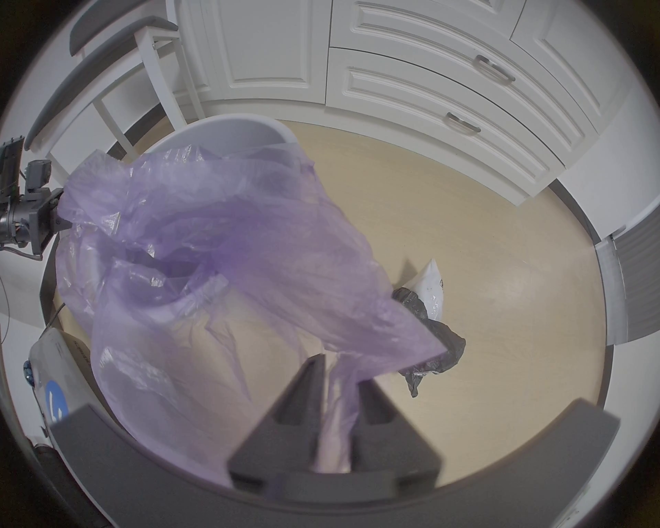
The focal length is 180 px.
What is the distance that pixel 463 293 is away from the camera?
34.7 centimetres

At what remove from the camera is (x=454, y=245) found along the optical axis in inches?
15.28

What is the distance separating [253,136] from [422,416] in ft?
1.715

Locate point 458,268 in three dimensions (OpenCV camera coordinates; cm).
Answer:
(30.6, 0.9, 36.7)

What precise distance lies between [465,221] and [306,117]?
0.600 metres

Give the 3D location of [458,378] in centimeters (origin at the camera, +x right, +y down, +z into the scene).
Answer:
(27.1, 24.0, 28.5)

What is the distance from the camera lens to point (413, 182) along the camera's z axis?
450mm

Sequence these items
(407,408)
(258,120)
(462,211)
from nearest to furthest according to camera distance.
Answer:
(258,120)
(407,408)
(462,211)

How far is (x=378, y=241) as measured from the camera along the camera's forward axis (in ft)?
1.236

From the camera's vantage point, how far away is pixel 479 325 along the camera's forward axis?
1.062 ft

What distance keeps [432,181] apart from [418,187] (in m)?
0.069

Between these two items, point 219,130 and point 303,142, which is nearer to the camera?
point 219,130

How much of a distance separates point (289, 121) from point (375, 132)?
310 mm

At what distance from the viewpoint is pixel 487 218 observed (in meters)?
0.435

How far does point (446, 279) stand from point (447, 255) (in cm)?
6.1

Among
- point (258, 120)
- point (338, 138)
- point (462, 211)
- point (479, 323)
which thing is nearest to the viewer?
point (258, 120)

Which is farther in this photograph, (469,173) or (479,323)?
(469,173)

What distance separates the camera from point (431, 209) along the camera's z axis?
42.0 cm

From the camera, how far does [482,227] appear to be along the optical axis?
1.379 ft

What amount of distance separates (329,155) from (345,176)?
0.328 ft

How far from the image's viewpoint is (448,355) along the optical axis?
0.636 ft

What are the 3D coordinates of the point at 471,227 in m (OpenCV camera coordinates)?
(0.396, -0.104, 0.414)

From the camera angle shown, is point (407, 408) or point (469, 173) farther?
point (469, 173)
